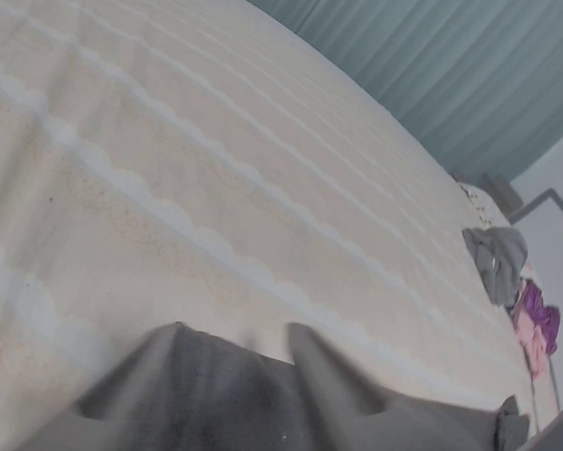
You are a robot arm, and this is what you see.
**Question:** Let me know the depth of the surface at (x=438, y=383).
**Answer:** 203 mm

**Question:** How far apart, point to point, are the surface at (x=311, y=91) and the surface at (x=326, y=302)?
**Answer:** 399 mm

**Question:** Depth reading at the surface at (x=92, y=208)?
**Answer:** 102 mm

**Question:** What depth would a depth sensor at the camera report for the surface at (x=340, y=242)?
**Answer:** 217 mm

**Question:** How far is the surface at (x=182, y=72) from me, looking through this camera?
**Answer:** 212 mm

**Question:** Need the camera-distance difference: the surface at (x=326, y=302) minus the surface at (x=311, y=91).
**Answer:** -268 mm

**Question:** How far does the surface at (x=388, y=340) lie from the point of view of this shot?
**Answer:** 190 mm

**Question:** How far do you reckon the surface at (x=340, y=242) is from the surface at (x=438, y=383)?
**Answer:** 163 mm

